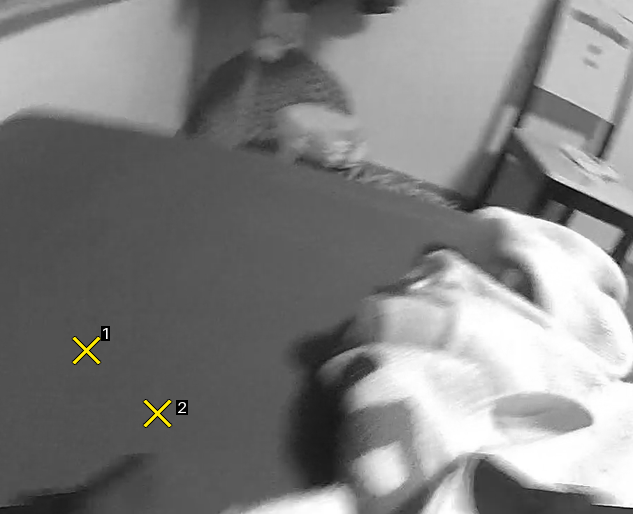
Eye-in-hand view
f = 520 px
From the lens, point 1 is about 30.6 centimeters away.
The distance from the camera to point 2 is 28.6 centimeters.
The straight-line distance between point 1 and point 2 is 6.5 centimeters.
